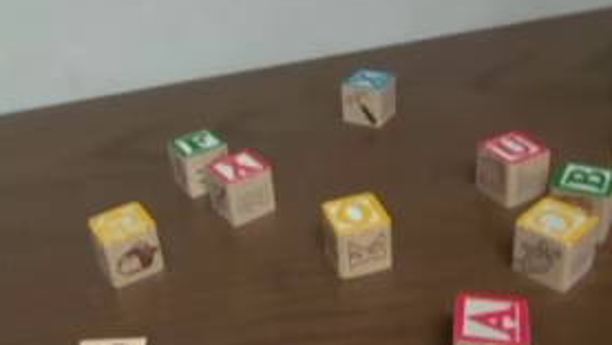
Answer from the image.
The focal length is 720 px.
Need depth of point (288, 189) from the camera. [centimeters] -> approximately 46.6 cm
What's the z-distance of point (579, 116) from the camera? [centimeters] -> approximately 51.5 cm
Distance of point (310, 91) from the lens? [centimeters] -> approximately 58.6 cm
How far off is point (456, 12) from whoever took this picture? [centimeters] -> approximately 65.9 cm
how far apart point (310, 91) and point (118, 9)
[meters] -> approximately 0.173 m
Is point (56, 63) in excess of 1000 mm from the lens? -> no
